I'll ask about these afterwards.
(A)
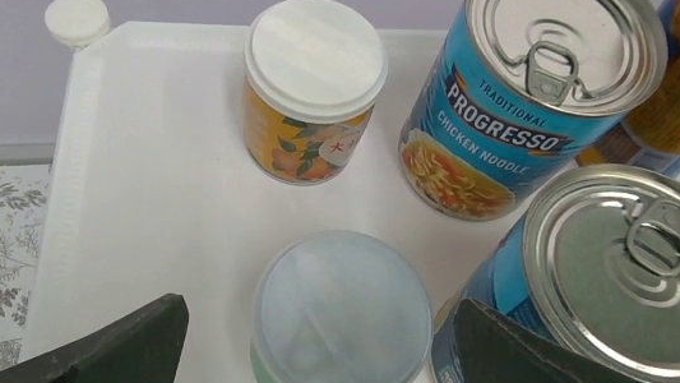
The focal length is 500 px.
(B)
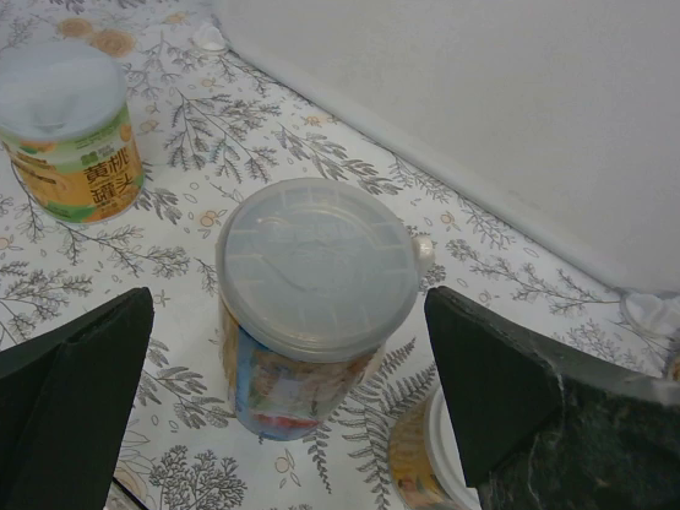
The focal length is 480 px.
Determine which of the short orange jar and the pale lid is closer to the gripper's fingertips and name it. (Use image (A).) The pale lid.
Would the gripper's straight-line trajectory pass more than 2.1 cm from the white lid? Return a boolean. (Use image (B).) False
